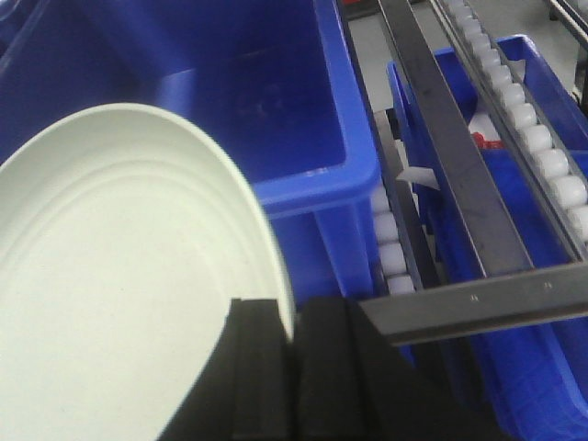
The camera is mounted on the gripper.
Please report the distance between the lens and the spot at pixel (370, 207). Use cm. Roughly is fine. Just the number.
32
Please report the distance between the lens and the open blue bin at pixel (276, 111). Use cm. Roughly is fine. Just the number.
59
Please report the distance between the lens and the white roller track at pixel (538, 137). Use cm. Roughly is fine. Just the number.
46
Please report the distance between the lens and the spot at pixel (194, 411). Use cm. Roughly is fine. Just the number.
8
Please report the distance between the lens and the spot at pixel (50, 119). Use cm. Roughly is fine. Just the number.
50
